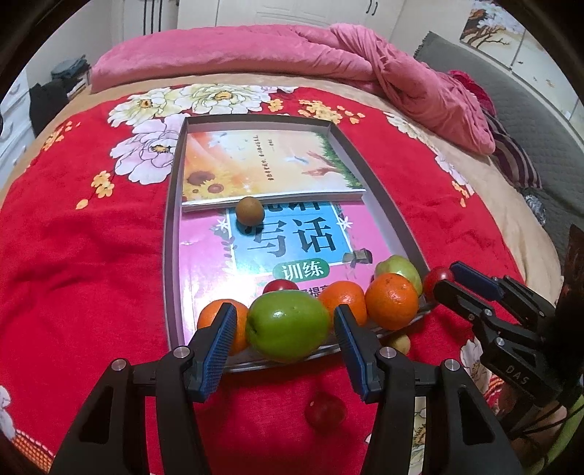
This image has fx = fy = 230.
(1) Along the viewing direction, how far away is the shallow grey cardboard tray at column 170, row 227? (in mm)
Solution: About 167 mm
(2) Along the viewing direction, how far away is pixel column 327, row 150? (in mm)
Solution: About 292 mm
(3) Along the viewing direction, how far away is pixel column 129, row 318? (in mm)
Solution: About 142 mm
(4) Along the viewing direction, how far away is pixel column 446, row 377? (in mm)
Solution: About 56 mm
(5) Along the viewing direction, how far away is pixel column 154, row 176? (in mm)
Solution: About 213 mm
